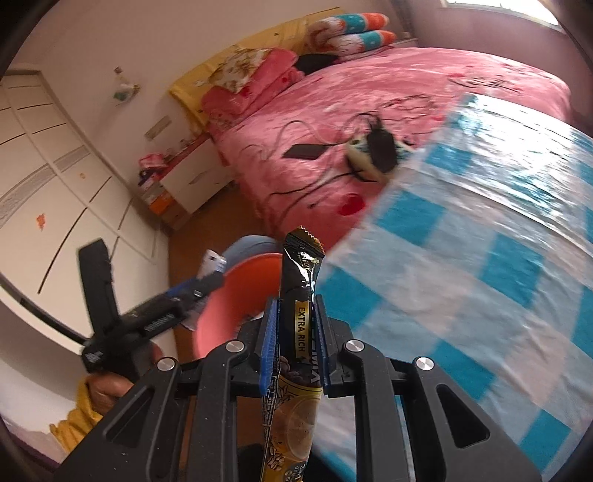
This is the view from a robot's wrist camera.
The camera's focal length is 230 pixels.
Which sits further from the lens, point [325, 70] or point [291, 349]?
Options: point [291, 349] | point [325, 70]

point [325, 70]

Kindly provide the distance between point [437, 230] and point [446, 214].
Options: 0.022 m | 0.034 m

0.022 m

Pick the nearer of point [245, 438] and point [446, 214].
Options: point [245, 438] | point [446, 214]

point [446, 214]

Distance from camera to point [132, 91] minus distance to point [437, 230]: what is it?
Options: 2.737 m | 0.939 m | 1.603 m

0.939 m

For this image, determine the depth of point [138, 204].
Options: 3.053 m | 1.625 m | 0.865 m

1.625 m

